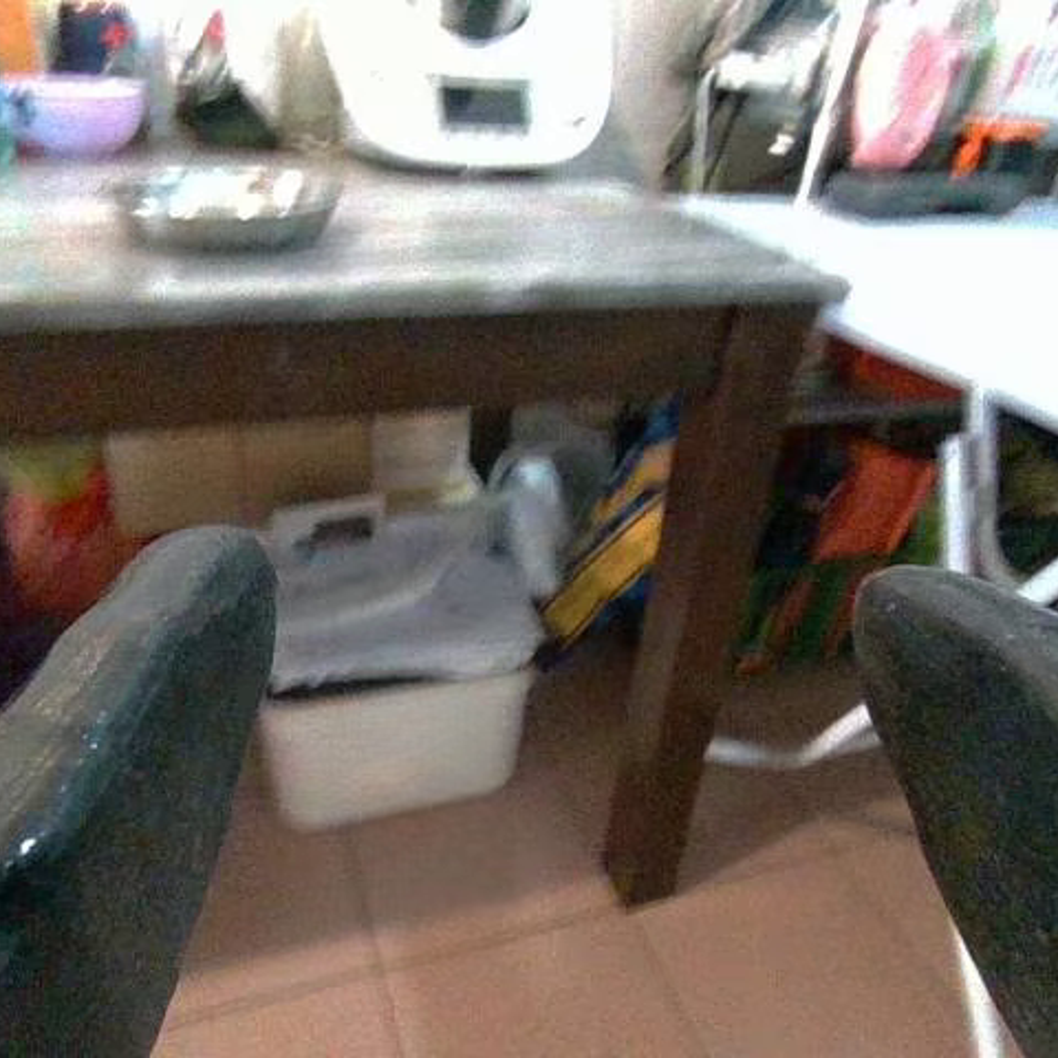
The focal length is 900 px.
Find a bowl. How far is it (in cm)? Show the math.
Location: (241, 221)
Opposite edges: (120, 208), (333, 208)
Size in the image = 333 - 120 = 213 px
Real size ≈ 13.7 cm
Depth = focal length × real size / size in the image = 900 × 13.7 / 213 = 57.9 cm
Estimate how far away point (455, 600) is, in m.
1.029
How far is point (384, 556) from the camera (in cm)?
106.7
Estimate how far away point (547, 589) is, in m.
1.131
